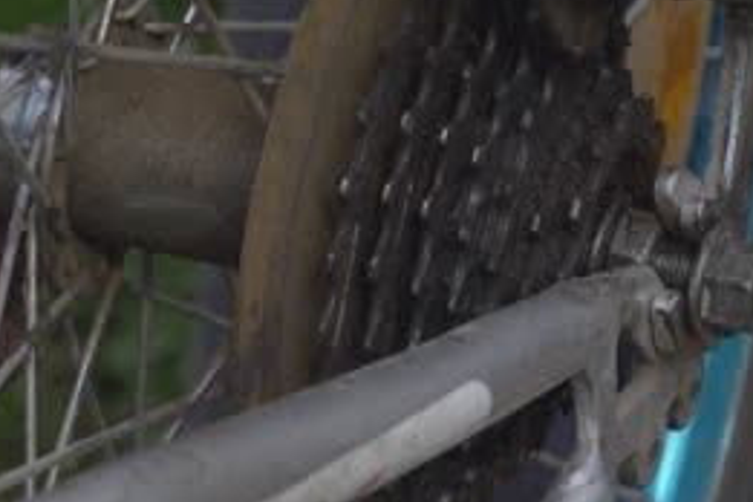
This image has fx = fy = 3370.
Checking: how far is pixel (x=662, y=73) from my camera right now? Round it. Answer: The z-distance from the camera to pixel (x=662, y=73) is 70cm.
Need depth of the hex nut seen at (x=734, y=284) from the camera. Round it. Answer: The depth at the hex nut seen at (x=734, y=284) is 56cm.
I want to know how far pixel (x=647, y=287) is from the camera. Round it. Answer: Seen from the camera, pixel (x=647, y=287) lies at a depth of 56cm.
